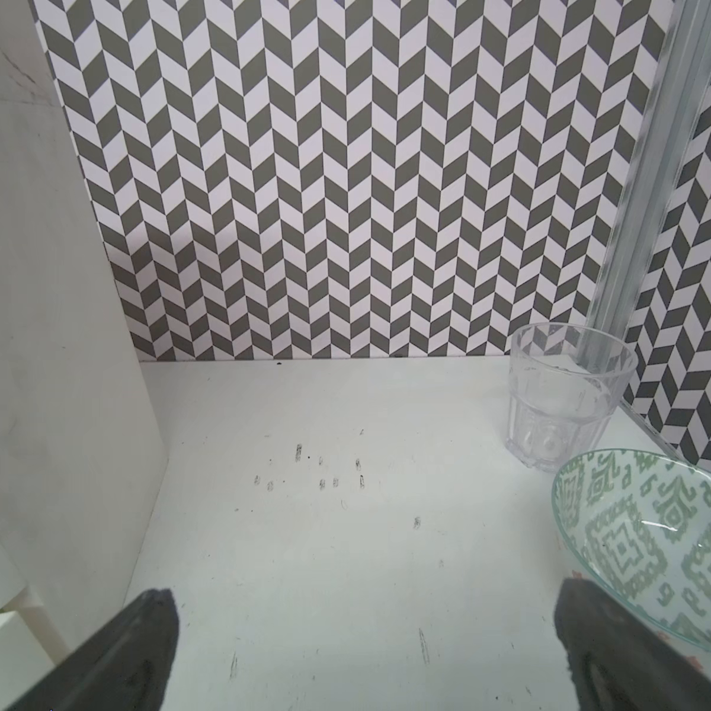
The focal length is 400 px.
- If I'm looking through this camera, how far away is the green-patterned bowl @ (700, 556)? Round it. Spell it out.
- twenty-two centimetres
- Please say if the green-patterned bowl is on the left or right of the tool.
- right
